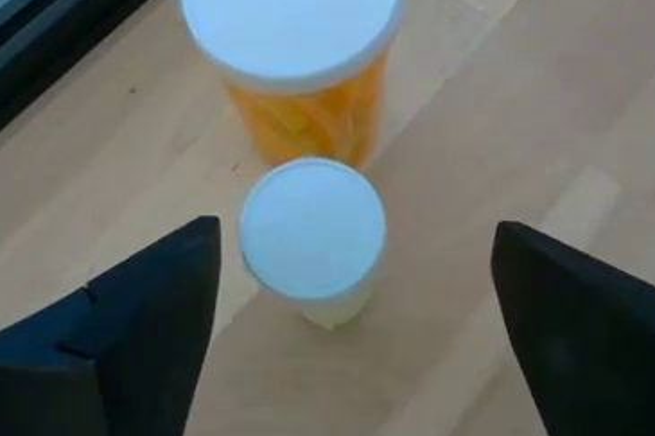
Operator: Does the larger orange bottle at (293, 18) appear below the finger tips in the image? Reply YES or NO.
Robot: NO
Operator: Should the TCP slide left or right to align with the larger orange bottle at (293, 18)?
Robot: left
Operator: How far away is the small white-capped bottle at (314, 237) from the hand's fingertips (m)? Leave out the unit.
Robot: 0.012
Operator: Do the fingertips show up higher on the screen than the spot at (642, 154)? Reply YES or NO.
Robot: NO
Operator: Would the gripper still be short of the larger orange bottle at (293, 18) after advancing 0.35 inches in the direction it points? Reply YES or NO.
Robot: YES
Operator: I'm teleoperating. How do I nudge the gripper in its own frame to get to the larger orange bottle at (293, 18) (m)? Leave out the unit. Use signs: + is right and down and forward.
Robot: (-0.013, -0.040, 0.022)
